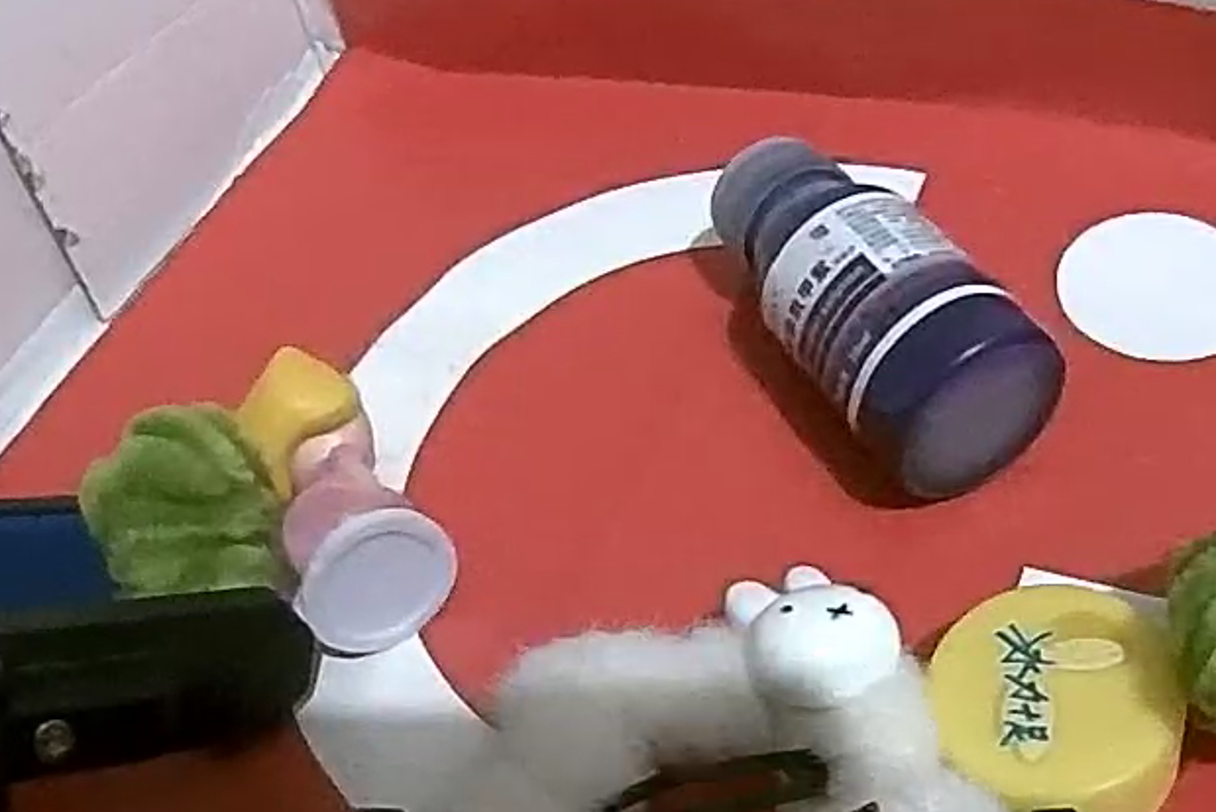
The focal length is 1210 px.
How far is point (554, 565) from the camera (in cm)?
16.2
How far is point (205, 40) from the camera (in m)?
0.221
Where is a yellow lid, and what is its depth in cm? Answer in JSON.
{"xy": [1051, 706], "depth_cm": 12.3}
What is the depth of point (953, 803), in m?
0.111
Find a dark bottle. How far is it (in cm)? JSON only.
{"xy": [886, 313], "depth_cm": 14.7}
